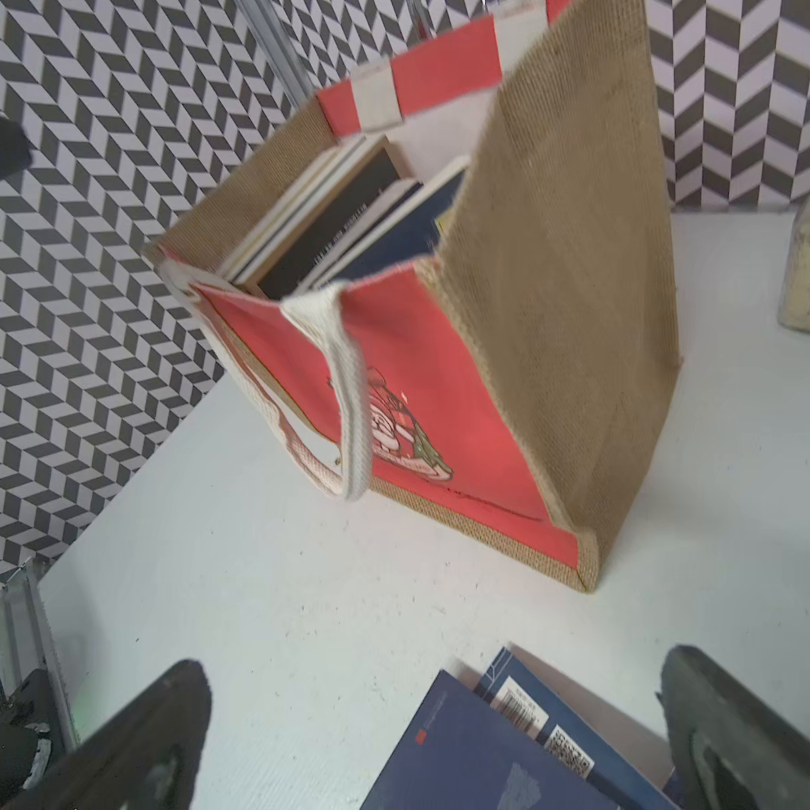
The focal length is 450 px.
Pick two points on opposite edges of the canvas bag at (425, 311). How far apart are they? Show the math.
Physical span: about 27.9 cm
Opposite edges: (206, 337), (673, 283)
Apparent span = sqrt((673 - 206)^2 + (337 - 283)^2) = 470 px
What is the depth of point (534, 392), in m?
0.18
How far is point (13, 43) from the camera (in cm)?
47.7
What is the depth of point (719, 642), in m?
0.25
